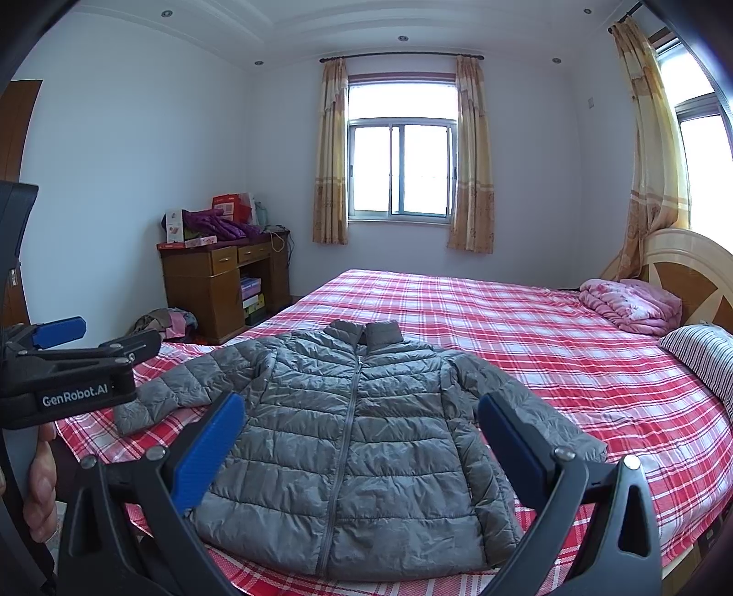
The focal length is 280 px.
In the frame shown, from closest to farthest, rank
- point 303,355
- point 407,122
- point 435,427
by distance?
point 435,427 → point 303,355 → point 407,122

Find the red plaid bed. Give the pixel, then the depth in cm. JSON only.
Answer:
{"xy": [527, 330], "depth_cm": 83.3}

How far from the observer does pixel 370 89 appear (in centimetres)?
208.5

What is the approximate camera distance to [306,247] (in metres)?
2.657

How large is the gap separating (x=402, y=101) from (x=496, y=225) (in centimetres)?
145.5

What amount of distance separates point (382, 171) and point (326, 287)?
1.593m

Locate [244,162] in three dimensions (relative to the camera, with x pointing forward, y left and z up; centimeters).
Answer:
(248.5, 120.0, 159.2)

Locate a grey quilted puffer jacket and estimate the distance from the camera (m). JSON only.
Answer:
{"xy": [347, 436], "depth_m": 0.409}

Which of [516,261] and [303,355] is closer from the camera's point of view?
[303,355]

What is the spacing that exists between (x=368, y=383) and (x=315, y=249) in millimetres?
2272

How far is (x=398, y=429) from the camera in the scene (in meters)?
0.419

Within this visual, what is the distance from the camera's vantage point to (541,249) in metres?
2.033

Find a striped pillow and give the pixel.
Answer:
[701,362]

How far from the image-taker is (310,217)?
8.395ft

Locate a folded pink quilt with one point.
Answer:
[628, 305]

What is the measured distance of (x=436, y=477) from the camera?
0.325 m

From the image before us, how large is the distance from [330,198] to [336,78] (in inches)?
49.99

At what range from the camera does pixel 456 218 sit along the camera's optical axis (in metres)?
2.177

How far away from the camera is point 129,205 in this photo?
4.459 ft

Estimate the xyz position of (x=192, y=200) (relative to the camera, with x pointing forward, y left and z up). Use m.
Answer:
(1.957, 1.421, 0.959)

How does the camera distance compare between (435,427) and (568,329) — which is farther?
(568,329)
